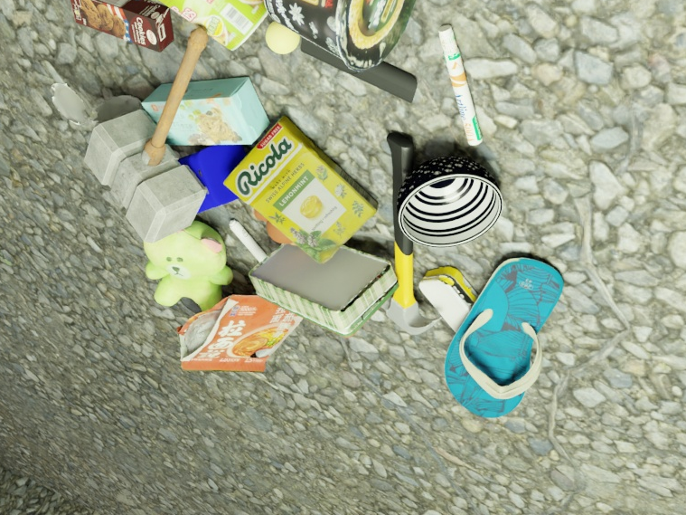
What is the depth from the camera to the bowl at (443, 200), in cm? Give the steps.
Edges: (397, 200), (503, 200)
True size across the line of sight ~ 12.4 cm
Apparent size = 503 - 397 = 106 px
Focal length ~ 830 px
Depth = focal length * true size / apparent size = 830 * 12.4 / 106 = 97.1 cm
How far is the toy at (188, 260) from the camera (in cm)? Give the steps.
Edges: (201, 221), (201, 310)
True size across the line of sight ~ 14.5 cm
Apparent size = 310 - 221 = 89 px
Depth = focal length * true size / apparent size = 830 * 14.5 / 89 = 135.2 cm
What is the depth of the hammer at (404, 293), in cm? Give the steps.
Edges: (389, 131), (417, 334)
True size across the line of sight ~ 26.7 cm
Apparent size = sqrt((417 - 389)**2 + (334 - 131)**2) = 205 px
Depth = focal length * true size / apparent size = 830 * 26.7 / 205 = 108.1 cm
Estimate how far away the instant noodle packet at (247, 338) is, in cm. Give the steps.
Edges: (178, 328), (292, 332)
True size across the line of sight ~ 18.9 cm
Apparent size = sqrt((292 - 178)**2 + (332 - 328)**2) = 114 px
Depth = focal length * true size / apparent size = 830 * 18.9 / 114 = 137.6 cm
